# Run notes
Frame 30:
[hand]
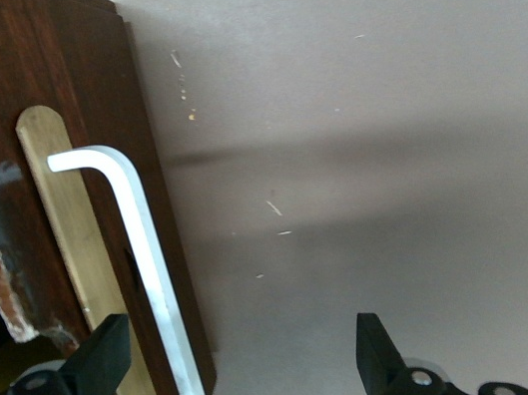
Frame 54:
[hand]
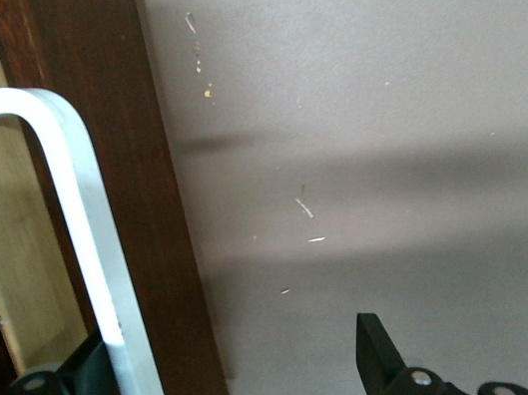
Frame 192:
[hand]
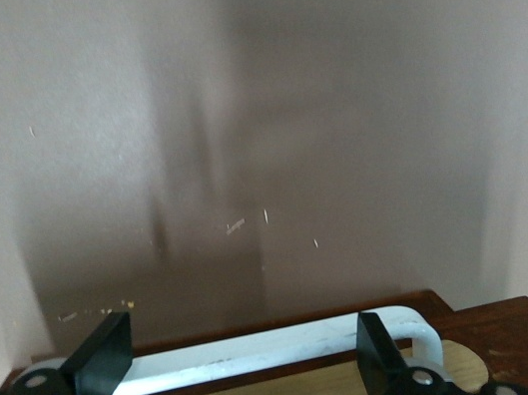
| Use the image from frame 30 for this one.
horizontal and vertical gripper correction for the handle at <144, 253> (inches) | 1.8 to the left and 1.1 up |
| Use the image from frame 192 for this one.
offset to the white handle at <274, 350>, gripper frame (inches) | 0.5 to the right, 0.2 down and 0.5 back |
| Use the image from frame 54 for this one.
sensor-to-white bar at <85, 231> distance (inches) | 4.6 |
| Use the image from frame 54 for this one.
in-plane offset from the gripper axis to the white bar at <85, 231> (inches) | 1.8 to the left and 1.9 up |
